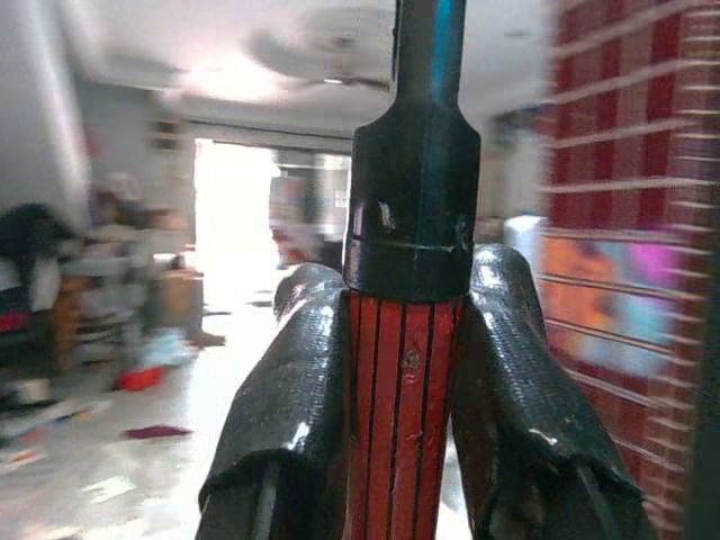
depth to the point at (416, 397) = 7.9cm.
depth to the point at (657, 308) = 44.0cm.
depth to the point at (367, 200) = 7.3cm.
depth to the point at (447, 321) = 7.7cm.
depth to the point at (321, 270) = 8.9cm.
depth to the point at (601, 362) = 48.0cm.
